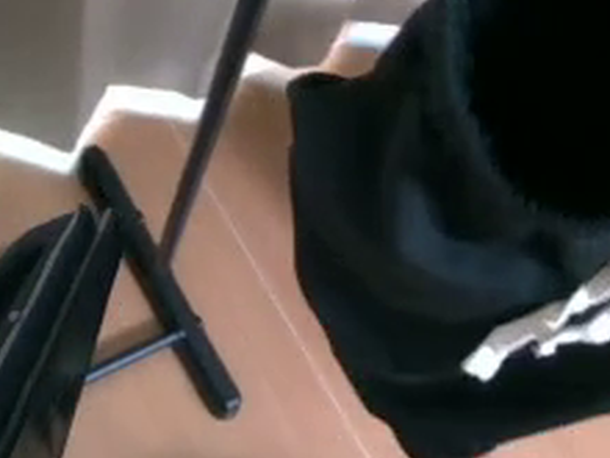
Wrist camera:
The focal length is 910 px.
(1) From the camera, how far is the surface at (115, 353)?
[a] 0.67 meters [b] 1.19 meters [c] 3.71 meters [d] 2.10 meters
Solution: b
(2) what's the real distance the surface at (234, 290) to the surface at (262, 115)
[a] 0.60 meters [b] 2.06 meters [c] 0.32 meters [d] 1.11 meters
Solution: c
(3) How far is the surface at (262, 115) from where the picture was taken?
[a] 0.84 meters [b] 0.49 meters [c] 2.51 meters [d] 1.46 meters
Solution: d
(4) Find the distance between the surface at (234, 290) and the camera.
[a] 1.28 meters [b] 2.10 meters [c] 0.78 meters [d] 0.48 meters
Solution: a
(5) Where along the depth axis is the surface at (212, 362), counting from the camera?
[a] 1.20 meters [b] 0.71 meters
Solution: a
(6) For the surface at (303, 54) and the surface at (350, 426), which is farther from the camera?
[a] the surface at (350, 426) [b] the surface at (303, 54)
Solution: b
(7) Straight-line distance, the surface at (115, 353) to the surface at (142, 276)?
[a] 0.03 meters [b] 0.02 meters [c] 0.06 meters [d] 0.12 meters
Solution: d
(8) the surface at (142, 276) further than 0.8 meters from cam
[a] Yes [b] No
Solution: a
